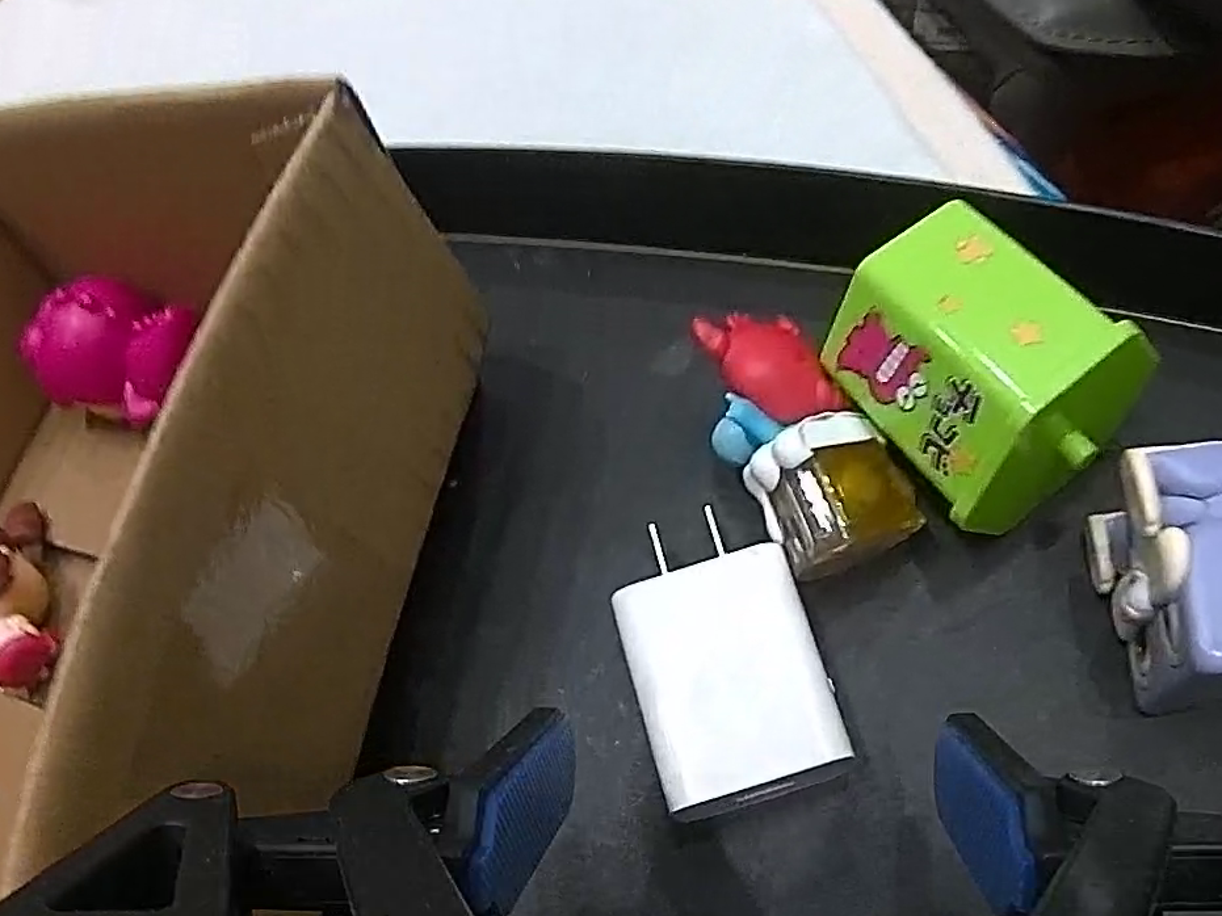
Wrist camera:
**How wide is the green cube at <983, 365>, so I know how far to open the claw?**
My estimate is 5.7 cm.

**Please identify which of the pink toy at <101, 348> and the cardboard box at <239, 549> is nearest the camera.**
Closer: the cardboard box

